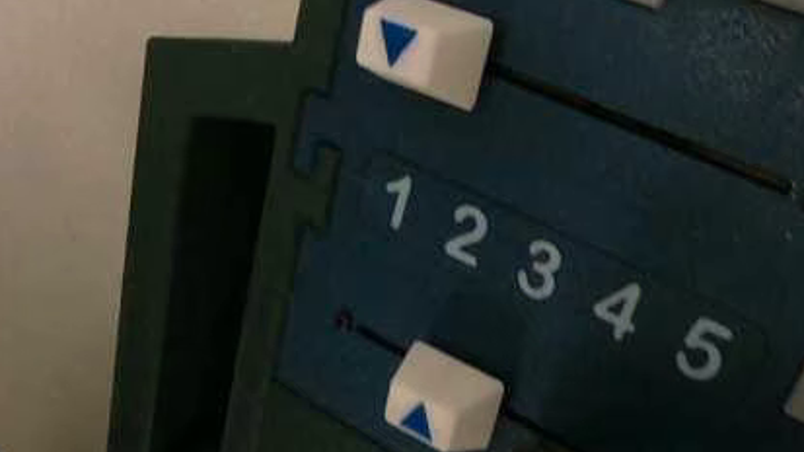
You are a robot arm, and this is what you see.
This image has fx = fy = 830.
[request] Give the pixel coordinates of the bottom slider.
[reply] column 442, row 400
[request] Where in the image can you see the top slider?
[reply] column 423, row 57
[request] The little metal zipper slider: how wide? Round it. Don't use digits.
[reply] Not in view
